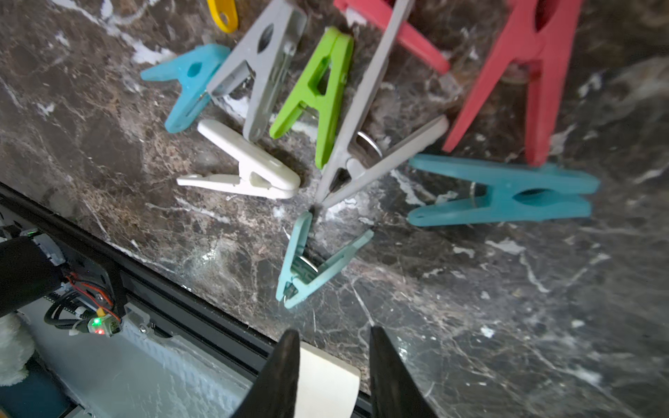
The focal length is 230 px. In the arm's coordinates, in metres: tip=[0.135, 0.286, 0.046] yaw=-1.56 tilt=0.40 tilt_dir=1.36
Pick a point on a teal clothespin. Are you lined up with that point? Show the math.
Teal clothespin: at (303, 277)
Spot straight below the gripper: (362, 280)
Error right in the picture ~ -0.030 m
Error up in the picture ~ 0.000 m
Picture right, in the arm's axes = (cos(yaw), sin(yaw)) = (cos(-1.56), sin(-1.56)) = (0.011, -1.000)
Picture up, in the arm's axes = (-sin(yaw), cos(yaw)) = (1.000, 0.011)
Move = error right * picture right + error up * picture up = -0.030 * (0.011, -1.000) + 0.000 * (1.000, 0.011) = (0.000, 0.030) m
New position = tip + move = (0.135, 0.286) + (0.000, 0.030) = (0.135, 0.316) m
Distance to move = sqrt(0.000**2 + 0.030**2) = 0.030 m
Lined up (within 0.02 m)? 0.030 >= 0.02, so no
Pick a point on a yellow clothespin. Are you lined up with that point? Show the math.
Yellow clothespin: at (224, 22)
Spot straight below the gripper: (362, 280)
Error right in the picture ~ -0.064 m
Error up in the picture ~ 0.114 m
Picture right, in the arm's axes = (cos(yaw), sin(yaw)) = (cos(-1.56), sin(-1.56)) = (0.011, -1.000)
Picture up, in the arm's axes = (-sin(yaw), cos(yaw)) = (1.000, 0.011)
Move = error right * picture right + error up * picture up = -0.064 * (0.011, -1.000) + 0.114 * (1.000, 0.011) = (0.113, 0.065) m
New position = tip + move = (0.135, 0.286) + (0.113, 0.065) = (0.248, 0.351) m
Distance to move = sqrt(0.113**2 + 0.065**2) = 0.130 m
Lined up (within 0.02 m)? 0.130 >= 0.02, so no
